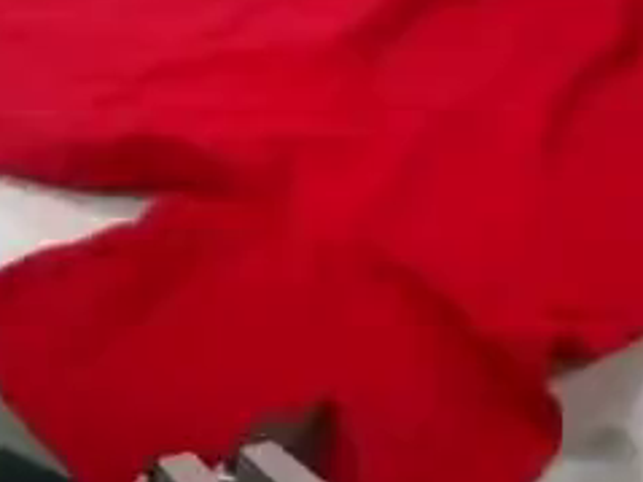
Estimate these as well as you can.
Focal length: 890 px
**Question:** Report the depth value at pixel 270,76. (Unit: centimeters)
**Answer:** Pixel 270,76 sits about 41 cm away.

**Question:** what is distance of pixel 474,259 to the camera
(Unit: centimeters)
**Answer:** Looks like 29 cm.

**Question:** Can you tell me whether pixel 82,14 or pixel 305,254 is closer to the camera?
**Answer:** Pixel 305,254 is closest.

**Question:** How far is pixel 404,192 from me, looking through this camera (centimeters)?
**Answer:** 32 cm.

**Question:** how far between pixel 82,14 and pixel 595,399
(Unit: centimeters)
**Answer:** roughly 33 cm

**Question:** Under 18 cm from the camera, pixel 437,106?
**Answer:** No.

